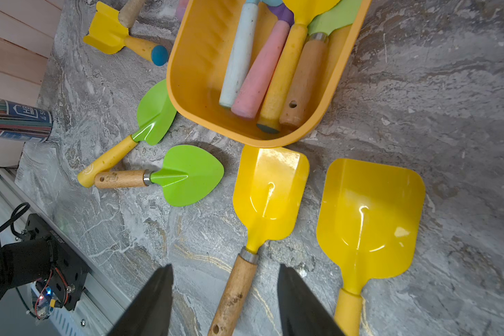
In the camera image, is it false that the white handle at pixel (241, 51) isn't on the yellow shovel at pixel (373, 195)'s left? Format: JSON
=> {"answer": "yes"}
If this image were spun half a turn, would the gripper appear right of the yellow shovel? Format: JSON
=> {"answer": "yes"}
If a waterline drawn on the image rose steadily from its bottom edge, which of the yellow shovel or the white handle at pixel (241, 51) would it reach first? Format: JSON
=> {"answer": "the yellow shovel"}
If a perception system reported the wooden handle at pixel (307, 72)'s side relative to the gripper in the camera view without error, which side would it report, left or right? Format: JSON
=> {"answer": "right"}
